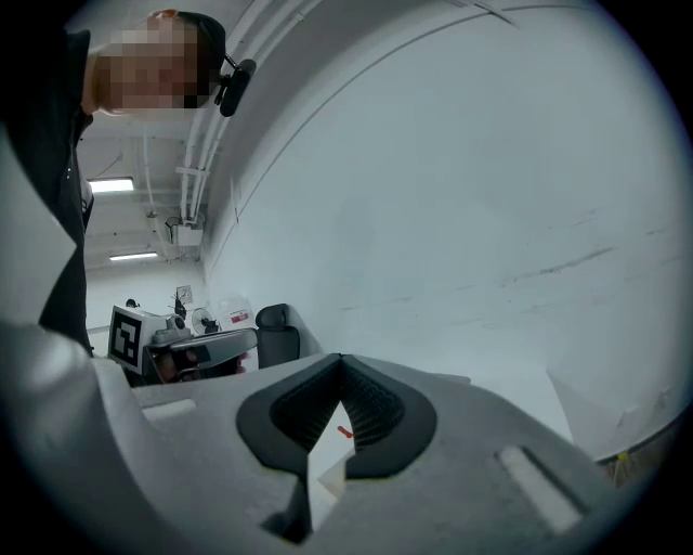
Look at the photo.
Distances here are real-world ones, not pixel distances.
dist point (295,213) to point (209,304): 465.8 cm.
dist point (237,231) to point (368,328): 166.3 cm.
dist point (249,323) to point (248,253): 71.5 cm.
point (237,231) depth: 153.5 cm.
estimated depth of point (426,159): 44.7 cm.
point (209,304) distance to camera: 377.5 cm.
